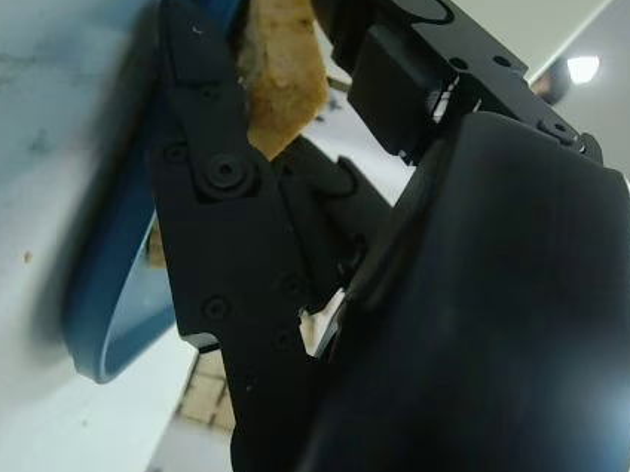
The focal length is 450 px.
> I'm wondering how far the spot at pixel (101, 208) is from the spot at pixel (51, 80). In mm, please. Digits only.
49
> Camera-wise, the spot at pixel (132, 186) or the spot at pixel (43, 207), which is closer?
spot at pixel (43, 207)
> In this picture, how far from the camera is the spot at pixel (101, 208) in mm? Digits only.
121
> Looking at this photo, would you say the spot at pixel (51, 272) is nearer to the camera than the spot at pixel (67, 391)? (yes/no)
yes
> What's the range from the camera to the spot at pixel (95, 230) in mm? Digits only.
121
